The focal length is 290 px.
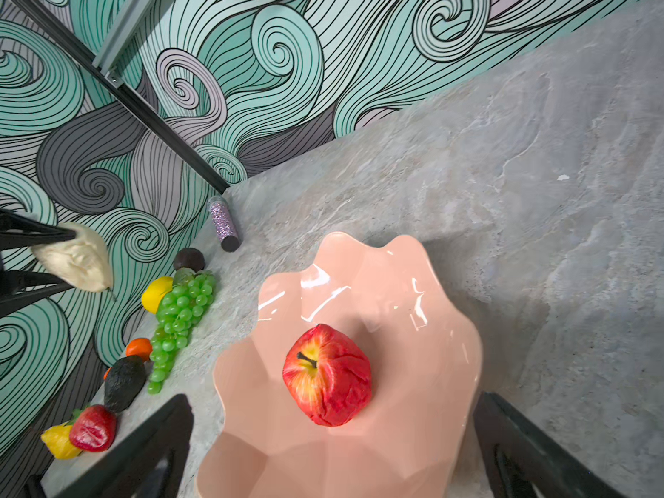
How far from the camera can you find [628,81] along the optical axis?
0.934ft

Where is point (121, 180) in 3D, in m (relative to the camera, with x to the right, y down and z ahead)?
(-0.527, -0.162, 0.721)

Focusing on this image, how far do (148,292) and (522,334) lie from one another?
629mm

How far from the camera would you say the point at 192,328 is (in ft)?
1.694

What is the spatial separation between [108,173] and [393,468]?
0.835m

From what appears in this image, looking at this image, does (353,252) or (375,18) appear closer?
(353,252)

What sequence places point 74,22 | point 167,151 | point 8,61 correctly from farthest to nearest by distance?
point 167,151
point 74,22
point 8,61

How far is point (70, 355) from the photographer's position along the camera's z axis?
618mm

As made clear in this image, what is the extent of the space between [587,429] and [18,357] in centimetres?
85.6

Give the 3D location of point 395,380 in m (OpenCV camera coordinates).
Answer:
(0.054, 0.104, 0.245)

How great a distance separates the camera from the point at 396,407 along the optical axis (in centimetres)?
23.2

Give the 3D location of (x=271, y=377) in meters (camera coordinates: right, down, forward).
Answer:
(-0.064, 0.128, 0.308)

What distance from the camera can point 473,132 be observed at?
0.378 meters

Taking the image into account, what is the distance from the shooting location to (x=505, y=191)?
11.73 inches

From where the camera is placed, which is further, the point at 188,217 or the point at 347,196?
the point at 188,217

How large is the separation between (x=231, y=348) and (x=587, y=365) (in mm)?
304

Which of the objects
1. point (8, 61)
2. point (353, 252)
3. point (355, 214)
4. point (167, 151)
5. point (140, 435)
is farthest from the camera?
point (167, 151)

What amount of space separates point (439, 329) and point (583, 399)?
0.297 ft

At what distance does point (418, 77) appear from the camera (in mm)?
505

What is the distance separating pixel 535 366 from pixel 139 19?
0.792m

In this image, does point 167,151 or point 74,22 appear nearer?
point 74,22

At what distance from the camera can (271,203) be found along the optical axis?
62.4cm

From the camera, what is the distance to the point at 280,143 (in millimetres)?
722
